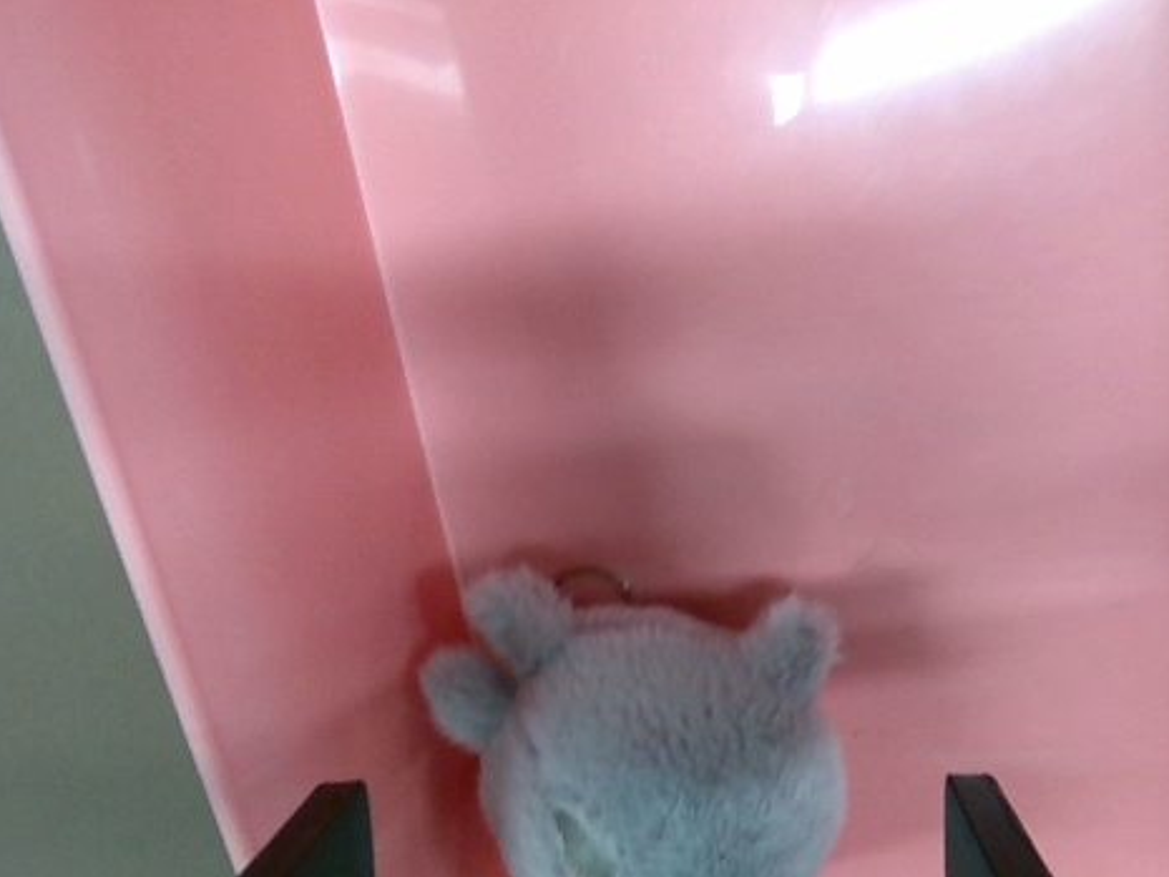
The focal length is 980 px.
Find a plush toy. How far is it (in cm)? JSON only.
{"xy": [662, 775], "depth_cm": 21.2}
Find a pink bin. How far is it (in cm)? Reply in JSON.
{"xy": [981, 237], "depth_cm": 22.8}
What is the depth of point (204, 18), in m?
0.193
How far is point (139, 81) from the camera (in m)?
0.176
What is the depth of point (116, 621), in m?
0.288
